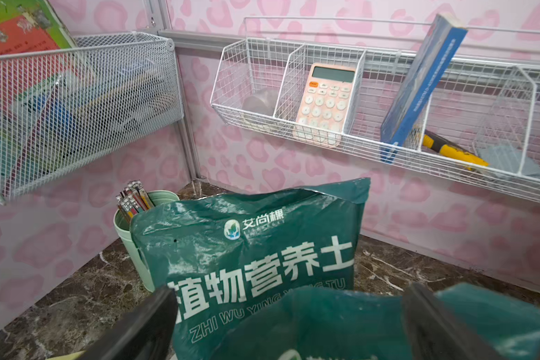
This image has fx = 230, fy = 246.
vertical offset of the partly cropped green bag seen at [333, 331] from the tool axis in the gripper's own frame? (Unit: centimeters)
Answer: 4.8 cm down
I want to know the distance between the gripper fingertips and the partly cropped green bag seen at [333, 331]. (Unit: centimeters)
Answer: roughly 5.7 cm
